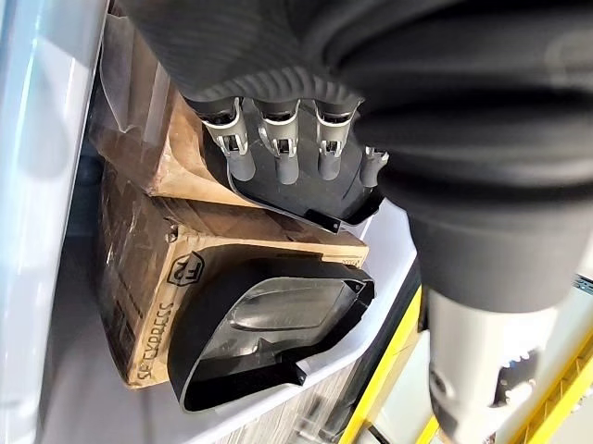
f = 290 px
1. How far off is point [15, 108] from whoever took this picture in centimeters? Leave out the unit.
12.2
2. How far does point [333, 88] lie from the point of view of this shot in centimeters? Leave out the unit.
8.3
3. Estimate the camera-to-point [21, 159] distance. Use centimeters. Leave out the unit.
12.9
